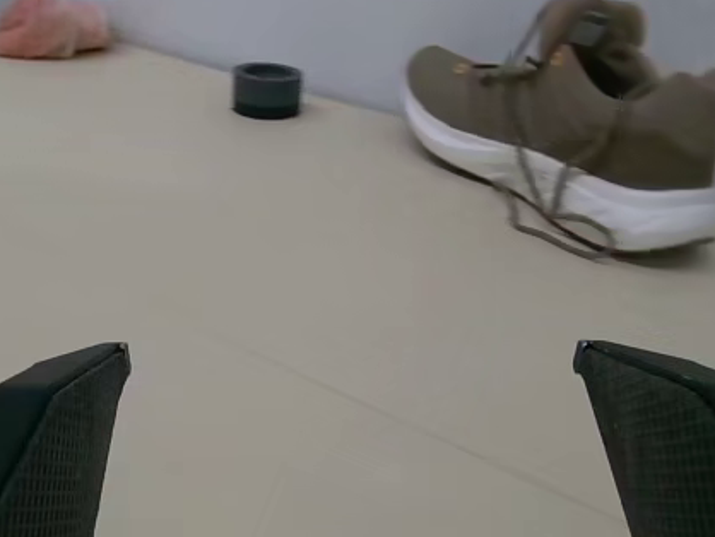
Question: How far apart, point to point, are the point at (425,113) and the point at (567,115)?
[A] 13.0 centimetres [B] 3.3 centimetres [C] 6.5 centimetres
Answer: A

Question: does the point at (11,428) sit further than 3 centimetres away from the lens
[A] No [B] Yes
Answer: B

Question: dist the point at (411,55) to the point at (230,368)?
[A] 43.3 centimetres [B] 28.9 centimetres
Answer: A

